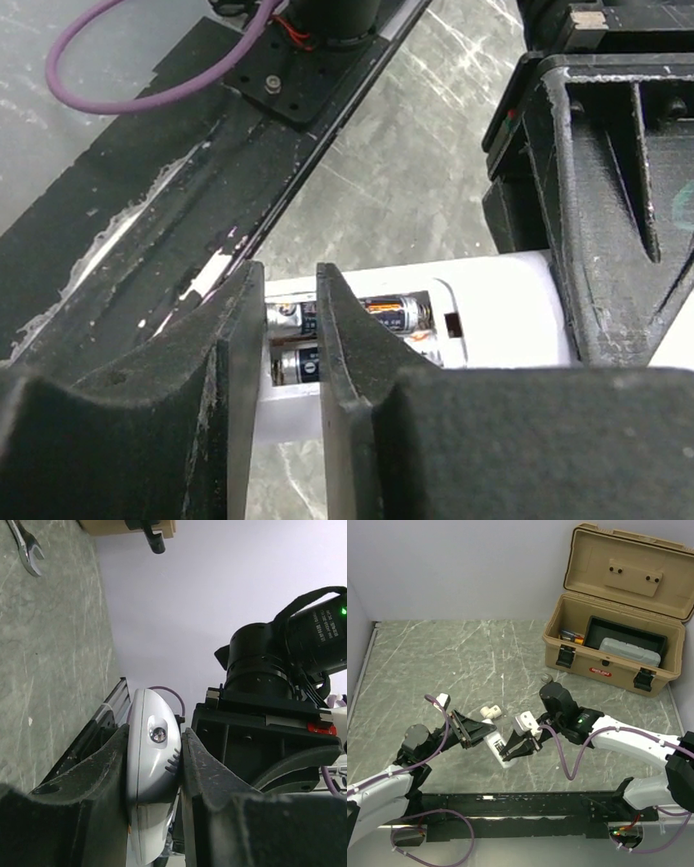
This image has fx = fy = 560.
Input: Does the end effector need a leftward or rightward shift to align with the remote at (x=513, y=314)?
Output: Right.
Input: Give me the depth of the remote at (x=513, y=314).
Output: Around 5.8 inches.
